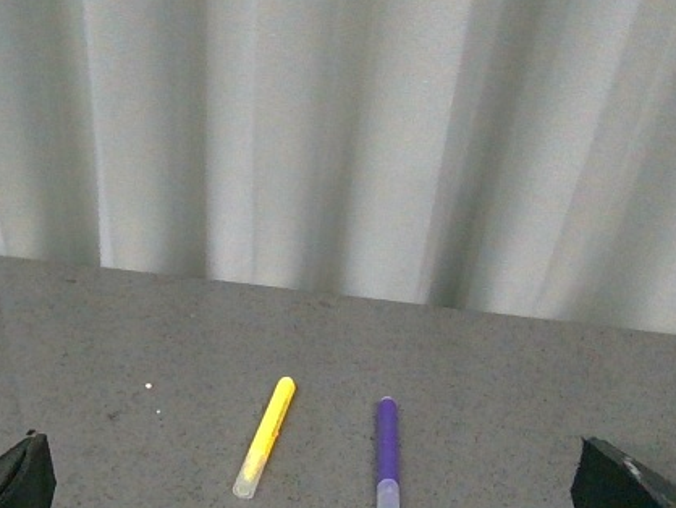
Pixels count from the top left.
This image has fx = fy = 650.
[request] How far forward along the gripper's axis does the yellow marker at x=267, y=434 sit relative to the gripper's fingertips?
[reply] Moving straight along its axis, the tool tip reaches the level of the yellow marker at x=267, y=434 after 0.309 m.
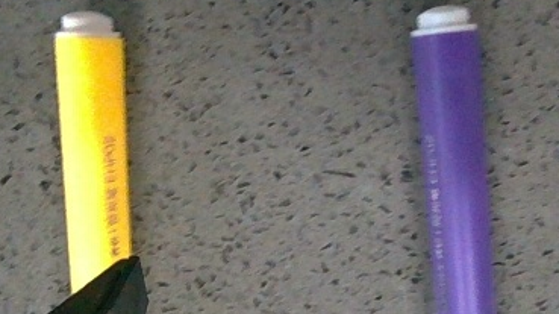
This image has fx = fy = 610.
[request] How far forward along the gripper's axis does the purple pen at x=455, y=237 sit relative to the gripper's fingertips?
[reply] Moving straight along its axis, the tool tip reaches the level of the purple pen at x=455, y=237 after 0.038 m.
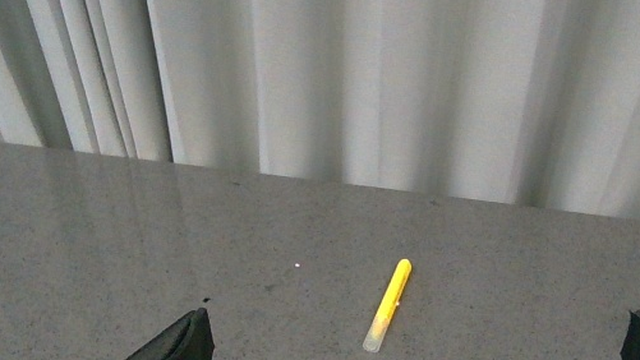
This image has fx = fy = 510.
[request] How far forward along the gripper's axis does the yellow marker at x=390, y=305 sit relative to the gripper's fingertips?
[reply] Moving straight along its axis, the tool tip reaches the level of the yellow marker at x=390, y=305 after 0.313 m.
